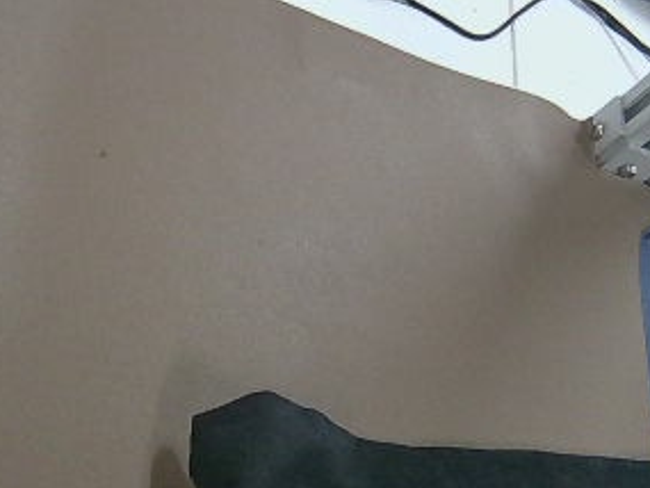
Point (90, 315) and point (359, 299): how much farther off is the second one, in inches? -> 2.5 inches
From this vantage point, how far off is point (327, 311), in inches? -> 17.1 inches
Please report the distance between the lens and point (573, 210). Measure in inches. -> 21.0 inches
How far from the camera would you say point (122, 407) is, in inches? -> 14.6 inches
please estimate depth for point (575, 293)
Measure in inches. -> 20.0 inches
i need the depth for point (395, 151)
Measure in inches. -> 19.5 inches
